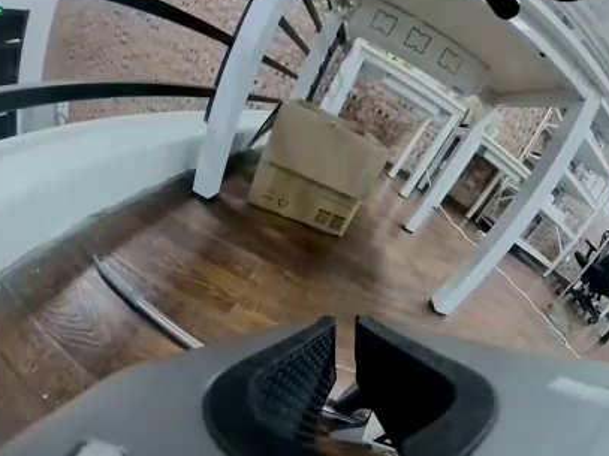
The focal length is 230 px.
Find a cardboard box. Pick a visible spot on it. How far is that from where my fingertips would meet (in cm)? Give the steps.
Where the fingertips would meet: at (355, 317), depth ≈ 11.0 cm
Cardboard box: at (319, 168), depth ≈ 54.9 cm
Ahead = object depth − fingertip depth = 54.9 − 11.0 = 43.9 cm
Right of the fingertips ≈ -5.7 cm
Down from the fingertips ≈ -16.5 cm
Distance = √(ahead² + right² + down²) = √(43.9² + (-5.7)² + (-16.5)²) = 47.2 cm
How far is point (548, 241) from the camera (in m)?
2.581
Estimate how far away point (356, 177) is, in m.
0.566
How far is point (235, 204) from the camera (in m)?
0.570
